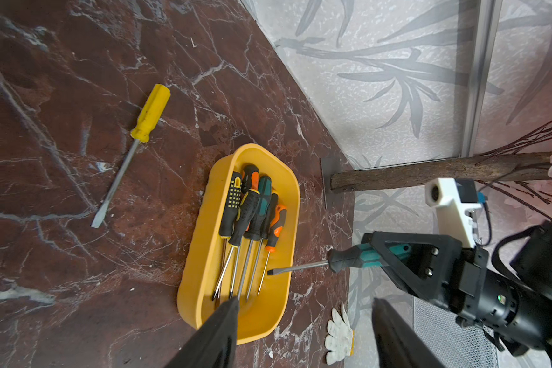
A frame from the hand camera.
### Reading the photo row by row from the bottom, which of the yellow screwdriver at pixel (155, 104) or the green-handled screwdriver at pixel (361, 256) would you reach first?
the green-handled screwdriver

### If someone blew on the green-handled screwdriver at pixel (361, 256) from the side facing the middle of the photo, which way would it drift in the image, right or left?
right

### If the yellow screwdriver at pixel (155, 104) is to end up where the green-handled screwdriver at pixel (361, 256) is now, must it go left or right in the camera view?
right

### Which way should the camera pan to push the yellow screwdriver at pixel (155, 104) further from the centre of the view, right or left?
right

